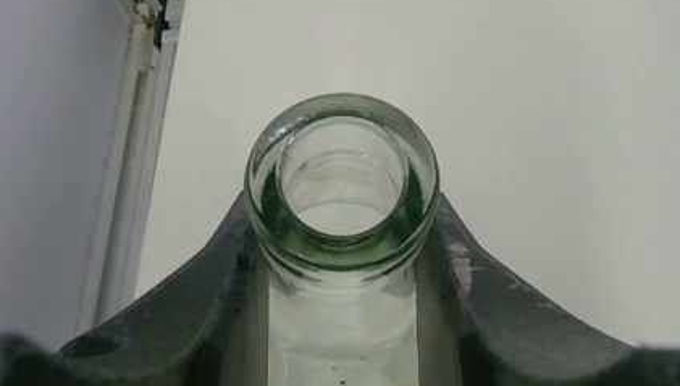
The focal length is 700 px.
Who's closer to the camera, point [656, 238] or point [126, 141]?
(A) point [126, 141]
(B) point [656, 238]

(B)

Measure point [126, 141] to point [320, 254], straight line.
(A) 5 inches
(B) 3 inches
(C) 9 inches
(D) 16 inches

(D)

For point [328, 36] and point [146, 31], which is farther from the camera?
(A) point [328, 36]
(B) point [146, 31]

(B)

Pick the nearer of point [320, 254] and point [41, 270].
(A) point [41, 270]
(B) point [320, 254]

(B)

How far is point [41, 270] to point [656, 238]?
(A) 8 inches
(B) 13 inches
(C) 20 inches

(B)

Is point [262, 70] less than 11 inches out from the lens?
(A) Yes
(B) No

(B)

